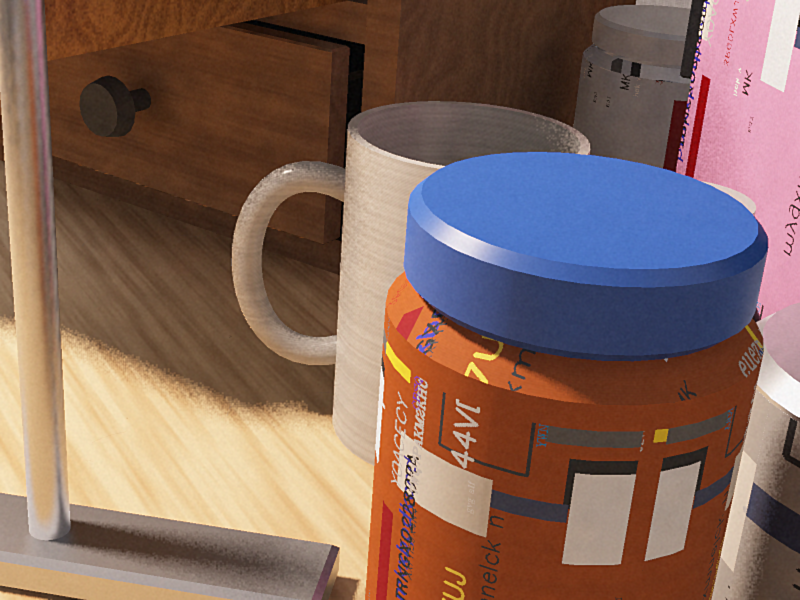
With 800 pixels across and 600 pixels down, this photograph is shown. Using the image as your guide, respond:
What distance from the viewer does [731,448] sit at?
199 mm

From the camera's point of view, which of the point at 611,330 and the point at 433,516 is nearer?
the point at 611,330

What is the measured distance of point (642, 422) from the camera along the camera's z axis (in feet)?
0.606

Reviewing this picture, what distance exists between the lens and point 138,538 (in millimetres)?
345

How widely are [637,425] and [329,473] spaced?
23.0 cm

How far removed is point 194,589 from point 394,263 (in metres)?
0.114

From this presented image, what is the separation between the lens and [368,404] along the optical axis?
40.3cm

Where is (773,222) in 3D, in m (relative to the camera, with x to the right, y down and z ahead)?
(0.111, -0.023, 0.366)

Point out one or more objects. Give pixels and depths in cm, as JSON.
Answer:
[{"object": "jar", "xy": [563, 383], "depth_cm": 18.4}]

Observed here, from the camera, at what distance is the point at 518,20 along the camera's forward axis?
576mm

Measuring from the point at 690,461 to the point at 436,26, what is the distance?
356mm

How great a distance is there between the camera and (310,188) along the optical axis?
0.400m

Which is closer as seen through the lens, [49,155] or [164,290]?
[49,155]

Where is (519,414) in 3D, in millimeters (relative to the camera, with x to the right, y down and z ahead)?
(18, 17, 186)

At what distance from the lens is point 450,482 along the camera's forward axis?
0.197 metres

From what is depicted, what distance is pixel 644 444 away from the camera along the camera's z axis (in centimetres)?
18.7

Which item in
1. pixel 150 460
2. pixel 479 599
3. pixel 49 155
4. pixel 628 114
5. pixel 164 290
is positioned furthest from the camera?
pixel 628 114

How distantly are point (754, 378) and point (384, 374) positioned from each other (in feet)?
0.199
